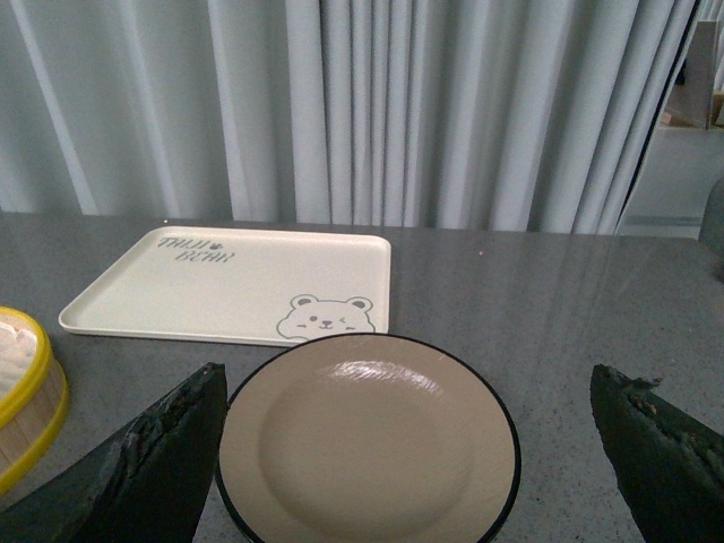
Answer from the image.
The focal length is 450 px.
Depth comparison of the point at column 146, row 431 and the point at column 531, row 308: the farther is the point at column 531, row 308.
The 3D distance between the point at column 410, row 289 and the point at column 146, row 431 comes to 52.4 cm.
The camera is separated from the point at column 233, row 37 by 60.6 cm.
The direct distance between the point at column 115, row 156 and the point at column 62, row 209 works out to 16.4 cm.
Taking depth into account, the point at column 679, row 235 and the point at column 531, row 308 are 40.6 cm apart.
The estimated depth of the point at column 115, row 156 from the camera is 74.5 cm.
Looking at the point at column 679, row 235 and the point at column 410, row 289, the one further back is the point at column 679, row 235.
